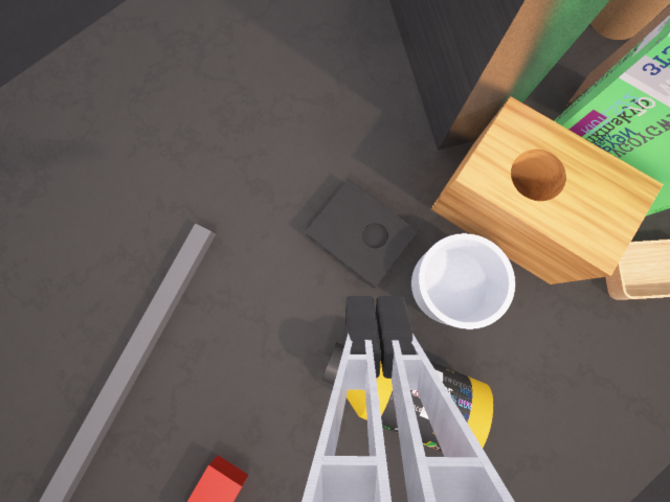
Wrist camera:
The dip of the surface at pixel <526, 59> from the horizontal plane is 90 degrees.
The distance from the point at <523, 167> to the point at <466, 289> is 10.7 cm.
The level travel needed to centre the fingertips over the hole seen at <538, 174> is 15.7 cm.
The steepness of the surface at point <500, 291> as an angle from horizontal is 88 degrees.
